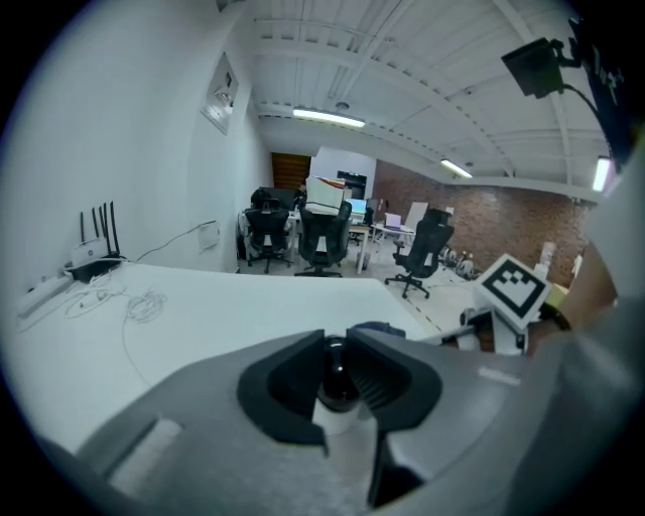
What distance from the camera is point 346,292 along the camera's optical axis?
0.404 metres

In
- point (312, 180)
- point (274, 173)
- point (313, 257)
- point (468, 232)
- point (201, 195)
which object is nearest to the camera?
point (201, 195)

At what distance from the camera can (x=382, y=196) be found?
5158 mm

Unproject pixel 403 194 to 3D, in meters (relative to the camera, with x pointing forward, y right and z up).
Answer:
(5.217, 2.834, 2.376)

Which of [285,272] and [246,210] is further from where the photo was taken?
[285,272]

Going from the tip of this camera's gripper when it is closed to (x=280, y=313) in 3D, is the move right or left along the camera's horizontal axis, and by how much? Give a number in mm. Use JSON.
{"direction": "left", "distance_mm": 107}

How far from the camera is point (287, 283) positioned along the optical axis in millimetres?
411

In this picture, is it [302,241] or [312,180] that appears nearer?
[312,180]

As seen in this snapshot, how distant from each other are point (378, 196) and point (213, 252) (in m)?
5.367

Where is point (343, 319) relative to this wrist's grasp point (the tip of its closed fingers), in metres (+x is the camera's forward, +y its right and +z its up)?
(0.193, 0.022, -0.079)

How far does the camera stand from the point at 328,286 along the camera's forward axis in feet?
1.391

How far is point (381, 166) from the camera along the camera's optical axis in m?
4.796

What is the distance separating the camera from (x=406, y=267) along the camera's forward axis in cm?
174.5

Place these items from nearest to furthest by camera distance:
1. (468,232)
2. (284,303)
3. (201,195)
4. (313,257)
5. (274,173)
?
(284,303)
(201,195)
(313,257)
(468,232)
(274,173)

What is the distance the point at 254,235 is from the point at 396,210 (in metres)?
5.122

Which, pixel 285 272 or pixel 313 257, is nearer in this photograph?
pixel 313 257

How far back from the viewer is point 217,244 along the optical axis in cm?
121.1

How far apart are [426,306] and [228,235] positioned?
2.418 m

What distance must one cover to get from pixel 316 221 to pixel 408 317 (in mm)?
1275

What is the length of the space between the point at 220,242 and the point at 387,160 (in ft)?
13.168

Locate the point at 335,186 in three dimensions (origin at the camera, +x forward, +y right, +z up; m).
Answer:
(1.243, 0.054, 0.600)

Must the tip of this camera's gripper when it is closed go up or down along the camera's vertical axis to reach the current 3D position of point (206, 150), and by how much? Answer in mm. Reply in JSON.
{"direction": "up", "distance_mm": 820}

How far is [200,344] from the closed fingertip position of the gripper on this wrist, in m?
0.242

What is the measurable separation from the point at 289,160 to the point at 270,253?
366.6 centimetres

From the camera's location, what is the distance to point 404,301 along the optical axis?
1.709 meters

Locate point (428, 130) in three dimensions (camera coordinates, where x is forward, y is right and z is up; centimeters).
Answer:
(218.3, 198.7, 251.3)

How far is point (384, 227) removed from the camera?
2.448 m
